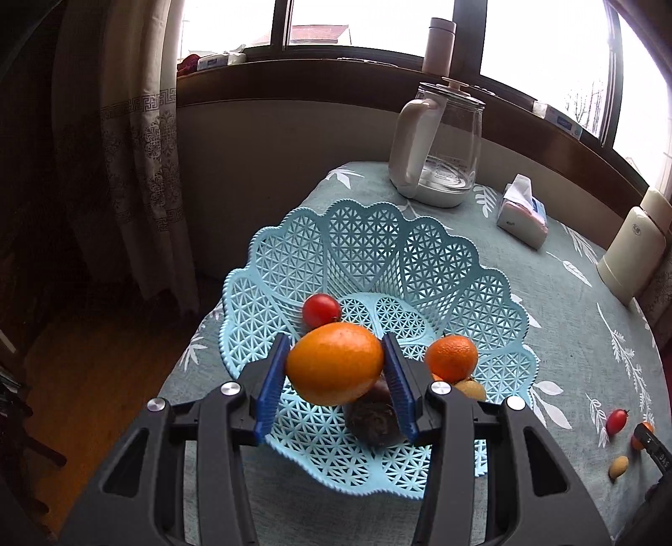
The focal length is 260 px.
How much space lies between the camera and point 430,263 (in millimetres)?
225

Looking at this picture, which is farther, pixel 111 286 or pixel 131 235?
pixel 111 286

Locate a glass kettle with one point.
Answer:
[441,147]

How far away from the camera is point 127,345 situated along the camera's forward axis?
84.3 centimetres

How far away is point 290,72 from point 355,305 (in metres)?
0.615

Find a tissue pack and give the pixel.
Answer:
(523, 214)

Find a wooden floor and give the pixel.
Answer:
(84, 378)

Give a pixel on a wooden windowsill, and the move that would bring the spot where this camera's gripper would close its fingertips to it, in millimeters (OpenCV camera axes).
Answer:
[294, 80], offset (-97, -521, 376)

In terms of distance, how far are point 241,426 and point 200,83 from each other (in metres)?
0.872

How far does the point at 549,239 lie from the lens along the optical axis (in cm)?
36.7

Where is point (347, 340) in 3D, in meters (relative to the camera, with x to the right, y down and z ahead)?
(0.006, 0.027, 0.104)

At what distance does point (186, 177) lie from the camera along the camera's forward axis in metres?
0.767

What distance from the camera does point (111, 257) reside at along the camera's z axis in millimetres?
951

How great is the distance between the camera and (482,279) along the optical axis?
20.0 centimetres

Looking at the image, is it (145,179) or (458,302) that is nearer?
(458,302)

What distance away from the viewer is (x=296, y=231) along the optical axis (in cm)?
19.3

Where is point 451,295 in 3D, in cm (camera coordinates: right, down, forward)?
(10.5, 1.8, 21.4)

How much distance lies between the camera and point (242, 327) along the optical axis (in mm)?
140

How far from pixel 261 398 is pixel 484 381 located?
161mm

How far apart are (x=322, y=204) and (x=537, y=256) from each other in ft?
1.126

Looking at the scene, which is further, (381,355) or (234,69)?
(234,69)
